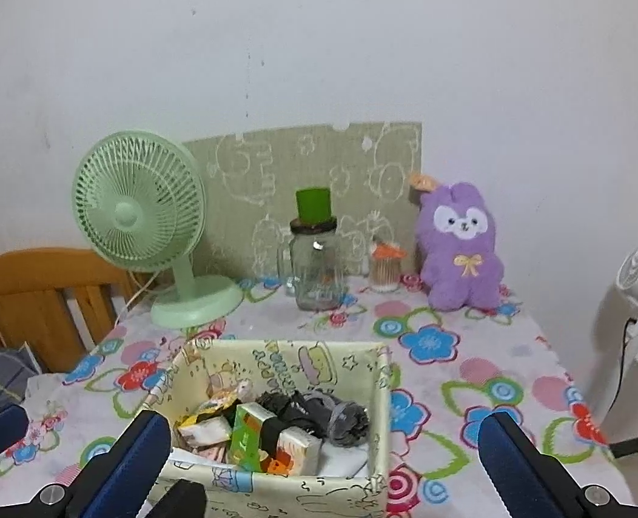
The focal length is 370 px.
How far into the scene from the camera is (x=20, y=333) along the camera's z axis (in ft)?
2.78

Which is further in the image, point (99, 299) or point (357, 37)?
point (99, 299)

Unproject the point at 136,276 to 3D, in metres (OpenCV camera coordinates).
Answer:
(-0.386, 0.027, 0.723)

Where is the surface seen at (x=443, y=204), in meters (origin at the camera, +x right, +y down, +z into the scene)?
(0.205, -0.094, 0.597)

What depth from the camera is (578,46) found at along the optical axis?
501mm

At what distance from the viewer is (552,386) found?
1.209ft

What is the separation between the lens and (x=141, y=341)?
1.808ft

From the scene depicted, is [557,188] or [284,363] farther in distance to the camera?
[557,188]

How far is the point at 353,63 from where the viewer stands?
584 mm

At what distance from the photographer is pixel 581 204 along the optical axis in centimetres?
61.3

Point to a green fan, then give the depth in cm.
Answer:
[144, 238], 48.8 cm

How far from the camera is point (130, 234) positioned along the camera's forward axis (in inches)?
19.02

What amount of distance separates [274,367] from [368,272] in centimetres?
34.4

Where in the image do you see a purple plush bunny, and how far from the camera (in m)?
[459,251], 0.552 m

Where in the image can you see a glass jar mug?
(318, 269)

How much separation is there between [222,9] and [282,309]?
562mm

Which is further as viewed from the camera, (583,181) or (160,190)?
(583,181)

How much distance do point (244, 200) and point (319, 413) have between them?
48.6cm

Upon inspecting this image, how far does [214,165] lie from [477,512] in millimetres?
669

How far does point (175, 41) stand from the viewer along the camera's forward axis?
0.59 metres
